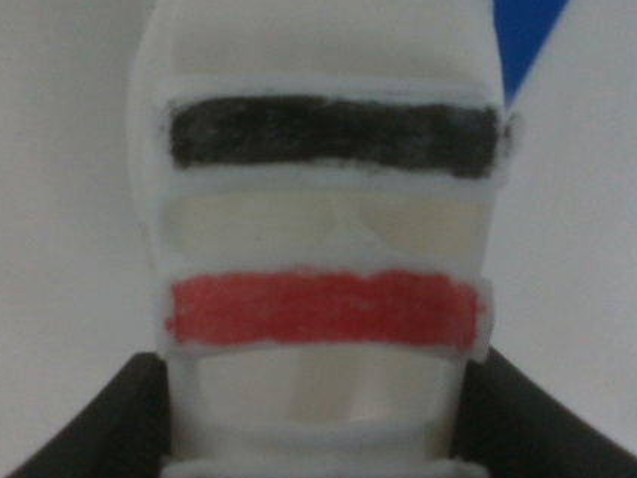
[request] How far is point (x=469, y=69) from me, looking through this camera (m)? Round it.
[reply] about 0.15 m
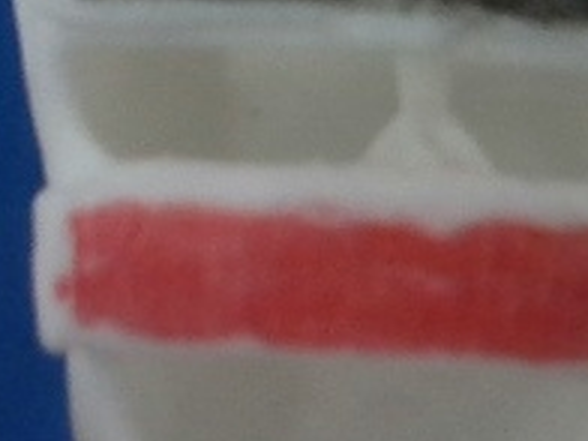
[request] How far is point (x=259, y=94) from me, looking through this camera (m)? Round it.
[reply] about 0.09 m
